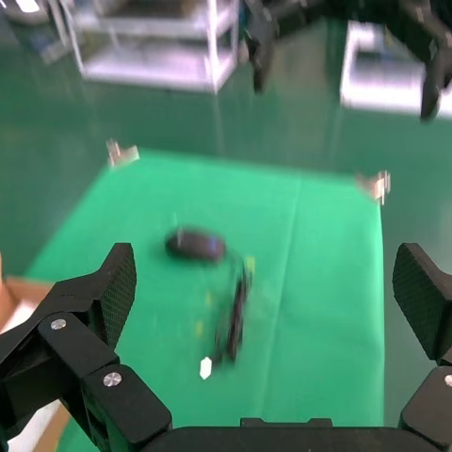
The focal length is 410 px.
Q: Across, is the mouse at 196,245 bigger than 0.03 m? Answer yes or no.
A: Yes.
Q: So how far away from us is the mouse at 196,245 in this picture in m?
A: Approximately 0.670 m.
